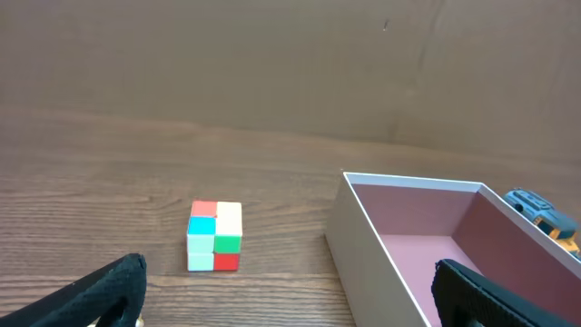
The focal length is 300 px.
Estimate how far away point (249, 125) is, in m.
0.611
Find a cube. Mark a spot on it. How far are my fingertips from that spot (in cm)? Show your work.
Where the fingertips would meet: at (289, 268), depth ≈ 9.5 cm
Cube: at (214, 226), depth ≈ 27.7 cm
Ahead = object depth - fingertip depth = 27.7 - 9.5 = 18.2 cm
Right of the fingertips ≈ -7.2 cm
Down from the fingertips ≈ 2.5 cm
Total distance = √(ahead² + right² + down²) = √(18.2² + (-7.2)² + 2.5²) = 19.7 cm
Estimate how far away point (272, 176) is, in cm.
46.8
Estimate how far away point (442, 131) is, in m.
0.691
